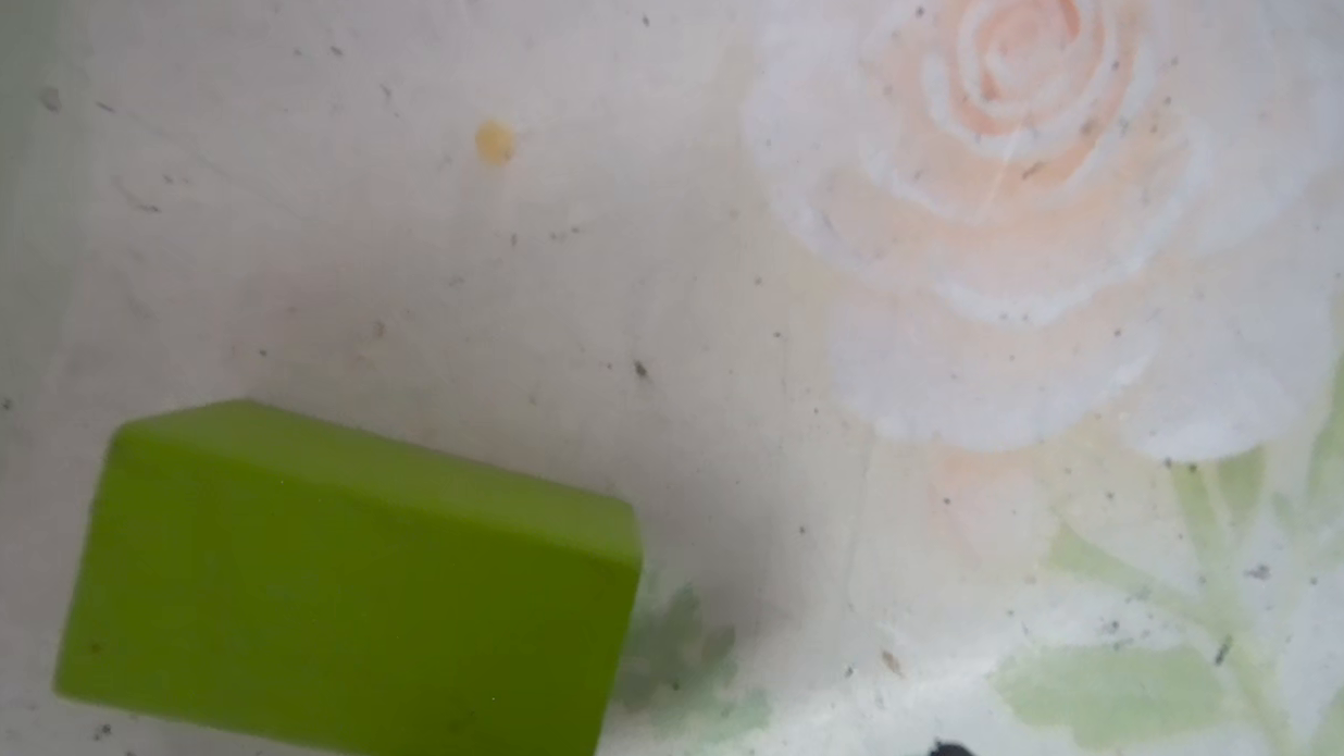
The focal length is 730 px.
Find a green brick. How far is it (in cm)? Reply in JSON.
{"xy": [345, 590], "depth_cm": 8.4}
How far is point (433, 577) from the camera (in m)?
0.086
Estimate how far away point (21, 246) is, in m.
0.103
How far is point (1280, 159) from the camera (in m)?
0.129
